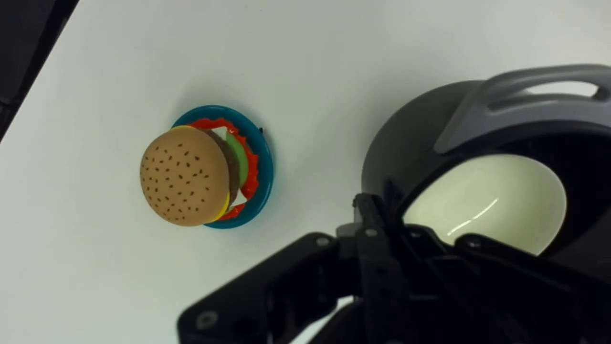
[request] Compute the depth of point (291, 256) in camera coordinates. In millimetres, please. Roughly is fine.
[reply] 112mm
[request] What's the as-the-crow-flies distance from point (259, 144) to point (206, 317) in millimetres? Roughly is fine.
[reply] 187mm
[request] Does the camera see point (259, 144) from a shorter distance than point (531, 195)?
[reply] no
